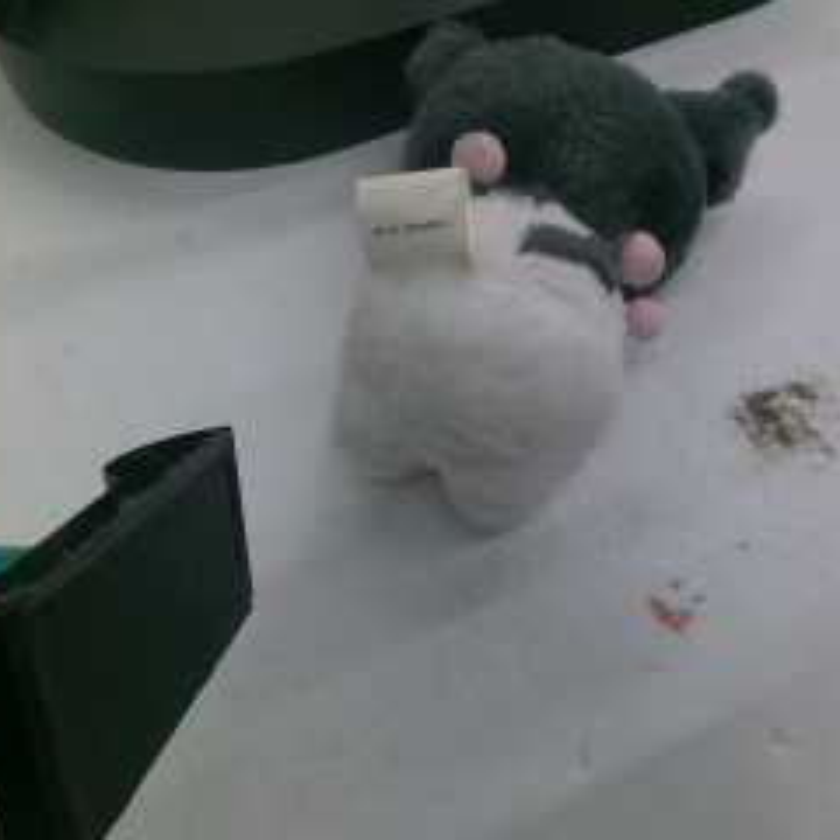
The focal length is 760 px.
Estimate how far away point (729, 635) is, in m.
0.143
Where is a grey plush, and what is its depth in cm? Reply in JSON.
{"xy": [624, 148], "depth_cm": 14.3}
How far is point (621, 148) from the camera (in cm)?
14.3
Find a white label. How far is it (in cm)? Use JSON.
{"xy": [407, 204], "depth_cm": 11.5}
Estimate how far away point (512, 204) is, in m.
0.129
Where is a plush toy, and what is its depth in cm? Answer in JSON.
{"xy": [481, 369], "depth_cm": 11.4}
